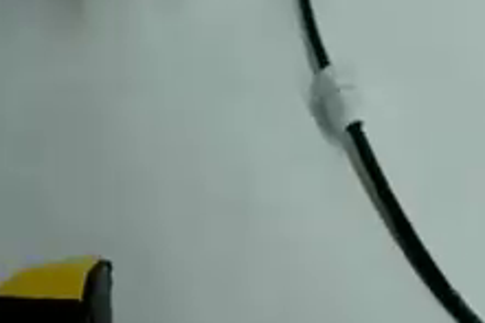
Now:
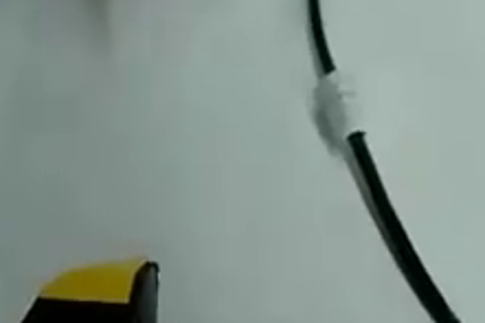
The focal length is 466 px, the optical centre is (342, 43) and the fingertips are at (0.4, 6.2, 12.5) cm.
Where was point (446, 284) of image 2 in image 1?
[451, 272]
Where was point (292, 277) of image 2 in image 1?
[299, 268]
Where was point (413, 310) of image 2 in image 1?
[421, 299]
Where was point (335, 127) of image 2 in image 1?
[333, 118]
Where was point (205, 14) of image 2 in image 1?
[195, 7]
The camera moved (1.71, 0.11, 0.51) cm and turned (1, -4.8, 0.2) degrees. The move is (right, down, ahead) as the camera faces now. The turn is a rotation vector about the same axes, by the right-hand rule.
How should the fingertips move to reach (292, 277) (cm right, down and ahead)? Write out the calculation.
In image 1: (299, 268)
Lens distortion: noticeable, but triangulation still works here
Corrected for the turn = (299, 268) rotated by (-1, 4.8, -0.2) degrees = (339, 277)
Shift in x = 339 - 292 = 47 px
Pixels from centre = 339 - 342 = -3 px
Depth = (focal length × move right - pixels from centre × move ahead) / shift = (466 × 1.71 - (-3) × 0.51) / 47 = (796.86 - (-1.53)) / 47 = 798.39 / 47 = 17.0 cm
Right of the camera ≈ -2.0 cm
Down from the camera ≈ 9.4 cm
Offset = (right, down, depth) - fingertips = (-2.0, 9.4, 17.0) - (0.4, 6.2, 12.5) = (-2.4, 3.2, 4.5) cm
Between the fingers? no
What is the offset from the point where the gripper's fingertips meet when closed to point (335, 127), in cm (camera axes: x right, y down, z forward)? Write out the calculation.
In image 1: (333, 118)
Lens distortion: small
Corrected for the turn = (333, 118) rotated by (-1, 4.8, -0.2) degrees = (372, 126)
Shift in x = 372 - 335 = 37 px
Pixels from centre = 372 - 342 = 30 px
Depth = (focal length × move right - pixels from centre × move ahead) / shift = (466 × 1.71 - 30 × 0.51) / 37 = (796.86 - 15.3) / 37 = 781.56 / 37 = 21.1 cm
Right of the camera = (x - centre x) × depth / focal length = (335 - 342) × 21.1 / 466 = -0.3 cm
Down from the camera = (y - centre y) × depth / focal length = (127 - 43) × 21.1 / 466 = 3.8 cm
Offset = (right, down, depth) - fingertips = (-0.3, 3.8, 21.1) - (0.4, 6.2, 12.5) = (-0.7, -2.4, 8.6) cm
Between the fingers? no
